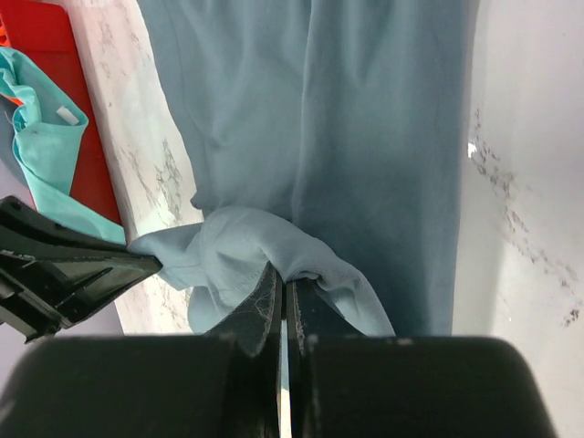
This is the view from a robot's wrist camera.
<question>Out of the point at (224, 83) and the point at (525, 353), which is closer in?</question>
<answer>the point at (525, 353)</answer>
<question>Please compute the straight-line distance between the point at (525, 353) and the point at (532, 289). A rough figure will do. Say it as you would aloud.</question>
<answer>three centimetres</answer>
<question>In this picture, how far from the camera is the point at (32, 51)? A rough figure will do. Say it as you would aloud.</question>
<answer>forty-five centimetres</answer>
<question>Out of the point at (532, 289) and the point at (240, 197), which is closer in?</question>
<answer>the point at (532, 289)</answer>
